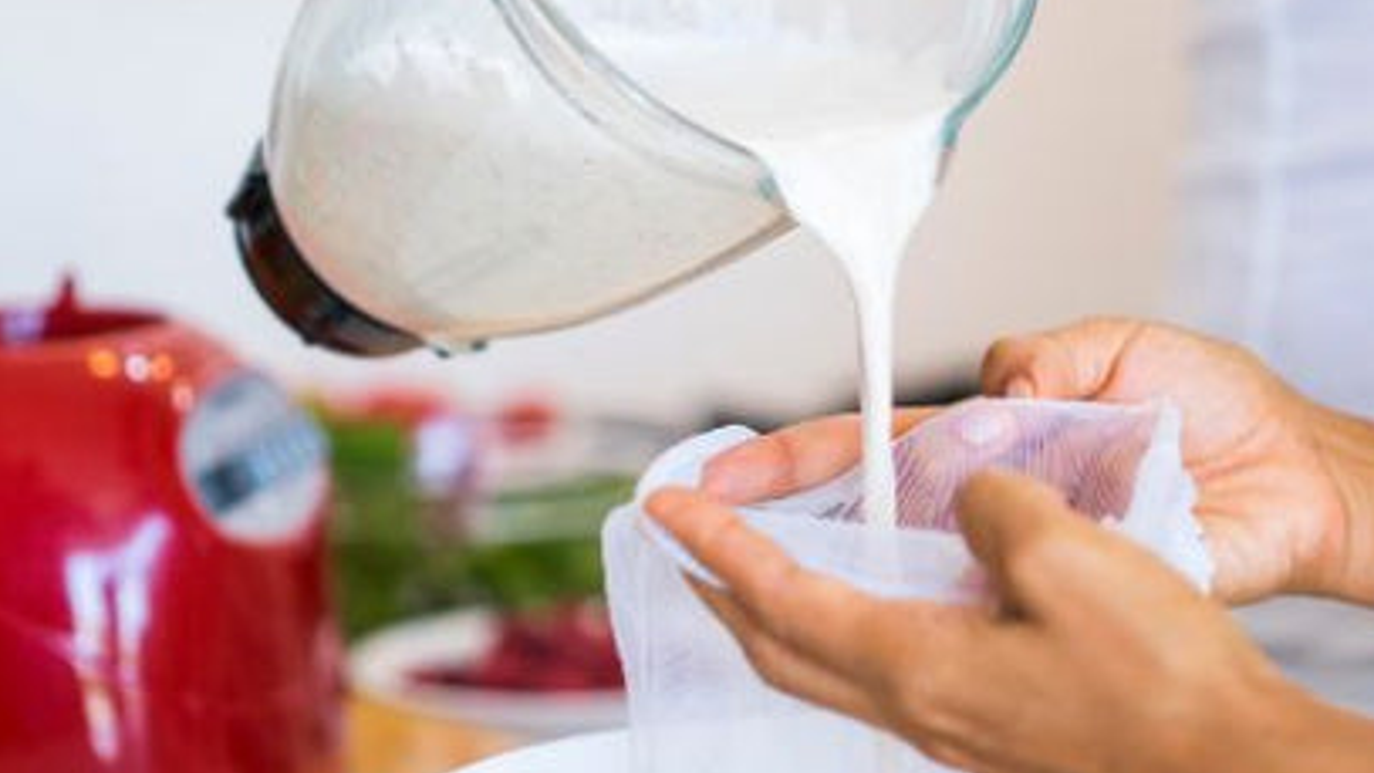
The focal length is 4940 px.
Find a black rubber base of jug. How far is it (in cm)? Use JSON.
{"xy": [302, 281], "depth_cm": 129.1}
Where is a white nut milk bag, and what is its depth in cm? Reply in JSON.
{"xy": [835, 771], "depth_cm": 120.4}
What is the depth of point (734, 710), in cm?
119.6
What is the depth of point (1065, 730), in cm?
104.4
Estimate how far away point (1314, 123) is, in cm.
153.7
